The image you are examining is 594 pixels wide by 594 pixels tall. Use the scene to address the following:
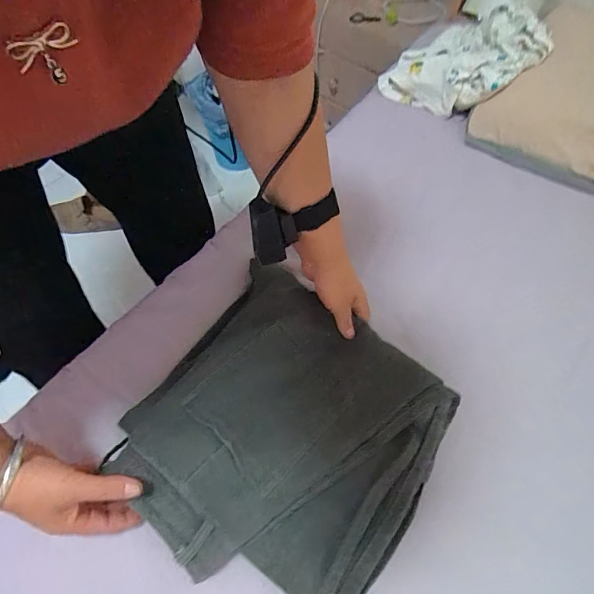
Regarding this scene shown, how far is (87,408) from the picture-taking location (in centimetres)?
50.4

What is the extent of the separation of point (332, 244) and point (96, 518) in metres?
0.38

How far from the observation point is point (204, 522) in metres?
0.41

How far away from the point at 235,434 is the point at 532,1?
1.06 meters

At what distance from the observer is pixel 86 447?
1.566ft

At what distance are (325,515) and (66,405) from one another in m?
0.34

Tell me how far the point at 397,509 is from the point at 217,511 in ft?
0.62

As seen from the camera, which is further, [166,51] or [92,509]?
[92,509]

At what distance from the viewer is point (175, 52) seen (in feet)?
0.92

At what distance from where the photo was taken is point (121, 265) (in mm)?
1261

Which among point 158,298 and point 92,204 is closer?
point 158,298

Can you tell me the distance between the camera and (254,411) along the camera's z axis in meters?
0.48

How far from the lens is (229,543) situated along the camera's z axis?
0.40 metres

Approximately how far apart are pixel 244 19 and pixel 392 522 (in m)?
0.49

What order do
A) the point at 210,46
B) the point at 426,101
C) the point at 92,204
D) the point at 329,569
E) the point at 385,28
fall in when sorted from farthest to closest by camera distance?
the point at 92,204 → the point at 385,28 → the point at 426,101 → the point at 329,569 → the point at 210,46

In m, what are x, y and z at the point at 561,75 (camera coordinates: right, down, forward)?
(0.552, -0.460, 0.831)

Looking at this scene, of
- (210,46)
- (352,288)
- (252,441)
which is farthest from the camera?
(352,288)

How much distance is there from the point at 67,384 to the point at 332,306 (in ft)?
1.13

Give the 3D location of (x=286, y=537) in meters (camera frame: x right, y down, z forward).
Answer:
(-0.011, 0.248, 0.413)

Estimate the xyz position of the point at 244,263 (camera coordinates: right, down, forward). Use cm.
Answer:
(-7.9, -5.1, 62.7)

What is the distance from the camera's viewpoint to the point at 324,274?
48.8 centimetres

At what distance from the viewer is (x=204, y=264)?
25.03 inches

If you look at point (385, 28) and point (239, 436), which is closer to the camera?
point (239, 436)
